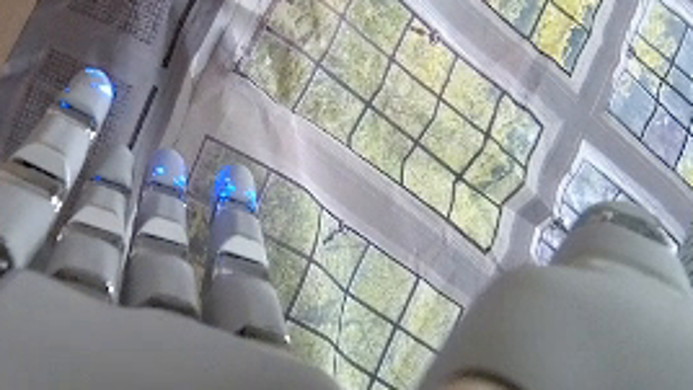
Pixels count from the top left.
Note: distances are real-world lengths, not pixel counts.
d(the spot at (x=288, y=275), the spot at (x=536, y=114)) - 0.353 metres.
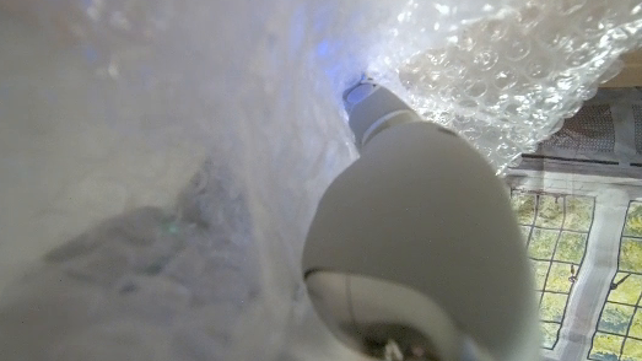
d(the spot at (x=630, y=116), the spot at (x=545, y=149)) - 0.172 metres.
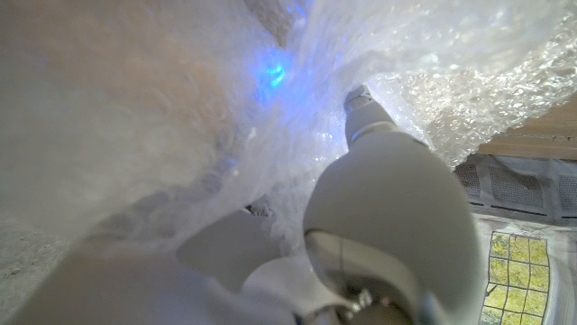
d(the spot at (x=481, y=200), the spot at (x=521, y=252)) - 0.171 metres.
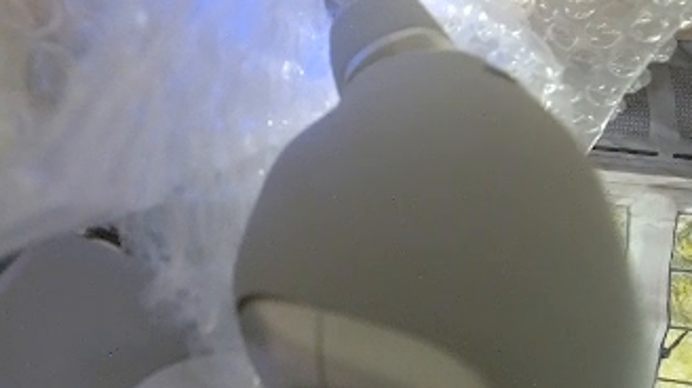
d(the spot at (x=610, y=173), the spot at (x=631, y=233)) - 0.075 metres.
